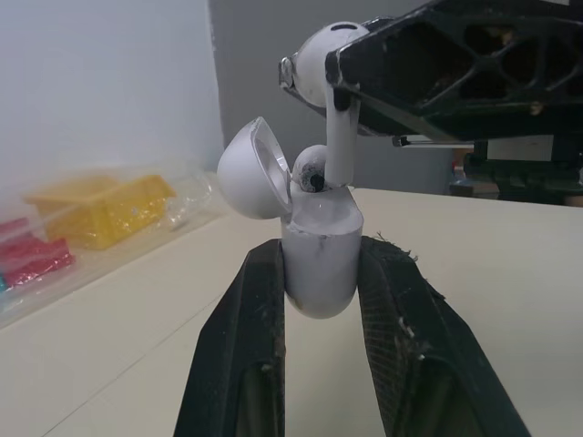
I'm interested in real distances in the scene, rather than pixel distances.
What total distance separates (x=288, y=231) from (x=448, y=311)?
1.50 inches

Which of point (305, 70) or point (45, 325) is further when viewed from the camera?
point (45, 325)

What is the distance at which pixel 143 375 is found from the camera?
26.3cm

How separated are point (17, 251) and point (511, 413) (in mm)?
463

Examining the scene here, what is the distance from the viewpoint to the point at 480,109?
0.064m

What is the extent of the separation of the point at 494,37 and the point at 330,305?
2.56 inches

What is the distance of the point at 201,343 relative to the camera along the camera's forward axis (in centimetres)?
6.3

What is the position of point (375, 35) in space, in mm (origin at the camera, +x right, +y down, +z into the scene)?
(15, -33, 63)

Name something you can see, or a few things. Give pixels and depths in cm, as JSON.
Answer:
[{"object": "earbud case", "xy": [320, 250], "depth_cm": 8.2}, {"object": "lid", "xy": [254, 168], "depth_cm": 7.8}, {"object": "white earbud", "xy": [314, 68], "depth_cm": 7.6}]

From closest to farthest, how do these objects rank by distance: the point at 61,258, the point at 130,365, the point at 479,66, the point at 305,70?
the point at 479,66
the point at 305,70
the point at 130,365
the point at 61,258

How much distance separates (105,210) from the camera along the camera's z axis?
45.6cm

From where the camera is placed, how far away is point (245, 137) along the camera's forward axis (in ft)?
0.265

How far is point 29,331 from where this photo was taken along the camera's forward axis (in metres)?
0.325

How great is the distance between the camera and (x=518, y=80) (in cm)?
6.8

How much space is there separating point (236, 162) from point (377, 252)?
0.038m

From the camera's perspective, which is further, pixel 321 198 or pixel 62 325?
pixel 62 325

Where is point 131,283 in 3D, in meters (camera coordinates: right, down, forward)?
(-0.178, 0.071, 0.394)

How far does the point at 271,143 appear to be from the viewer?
88mm
